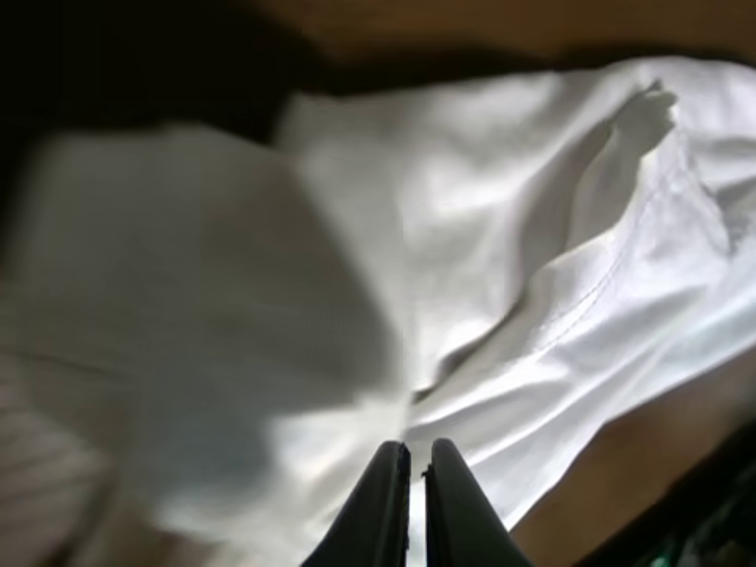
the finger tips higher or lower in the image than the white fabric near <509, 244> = lower
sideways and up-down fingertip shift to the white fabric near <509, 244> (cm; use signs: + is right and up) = [3.3, 1.2]
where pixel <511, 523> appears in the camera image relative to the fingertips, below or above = below
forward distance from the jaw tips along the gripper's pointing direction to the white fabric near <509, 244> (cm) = 8.0
